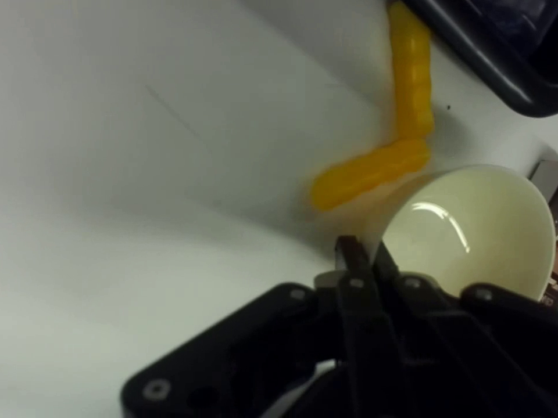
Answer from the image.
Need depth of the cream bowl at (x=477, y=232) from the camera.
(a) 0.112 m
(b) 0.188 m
(b) 0.188 m
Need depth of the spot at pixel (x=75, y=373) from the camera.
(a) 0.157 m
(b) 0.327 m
(a) 0.157 m
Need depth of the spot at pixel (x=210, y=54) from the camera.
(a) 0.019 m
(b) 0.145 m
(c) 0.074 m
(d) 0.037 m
(b) 0.145 m
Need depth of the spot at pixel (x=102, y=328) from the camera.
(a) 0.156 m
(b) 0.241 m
(a) 0.156 m
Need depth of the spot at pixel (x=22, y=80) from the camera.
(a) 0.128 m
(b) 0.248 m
(a) 0.128 m
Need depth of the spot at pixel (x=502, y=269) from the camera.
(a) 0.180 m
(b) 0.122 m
(a) 0.180 m
